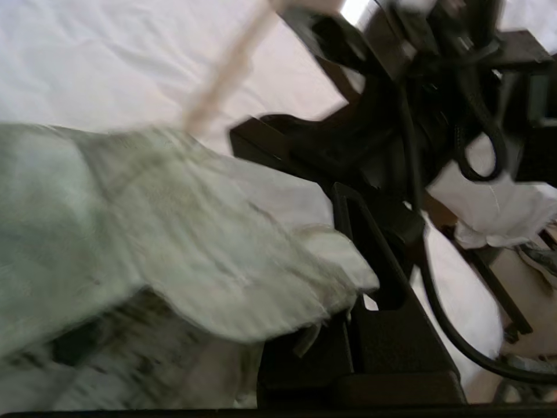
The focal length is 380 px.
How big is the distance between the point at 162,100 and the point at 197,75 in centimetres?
7.2

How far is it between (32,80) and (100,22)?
132 mm

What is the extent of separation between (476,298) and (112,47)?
62.5 cm

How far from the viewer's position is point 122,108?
47.2cm

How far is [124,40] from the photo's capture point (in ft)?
1.71

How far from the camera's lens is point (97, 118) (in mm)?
455

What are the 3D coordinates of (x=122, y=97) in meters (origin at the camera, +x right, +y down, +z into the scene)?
(-0.194, -0.138, 0.479)

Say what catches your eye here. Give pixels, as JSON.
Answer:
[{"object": "shirt", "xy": [97, 231]}]

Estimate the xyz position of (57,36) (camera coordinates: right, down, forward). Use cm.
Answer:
(-27.5, -21.5, 48.2)

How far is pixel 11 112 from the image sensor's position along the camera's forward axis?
41.8 centimetres

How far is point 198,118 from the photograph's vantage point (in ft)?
1.66

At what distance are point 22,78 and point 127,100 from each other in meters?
0.11

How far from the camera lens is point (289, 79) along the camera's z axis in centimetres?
60.9

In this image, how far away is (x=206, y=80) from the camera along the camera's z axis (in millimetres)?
540

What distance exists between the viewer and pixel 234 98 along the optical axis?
546 millimetres
